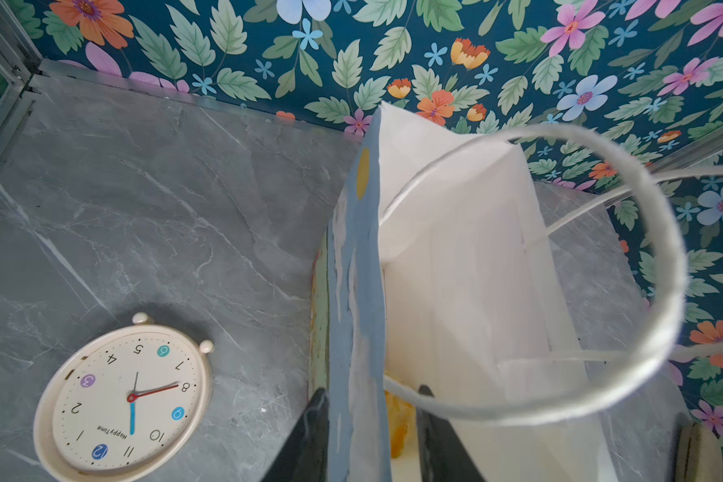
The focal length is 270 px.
Should the end effector go left or right so it's aligned with the cream alarm clock at (123, 403)?
left

How far forward until the jaws are level with the cream alarm clock at (123, 403) (meters)?
0.105

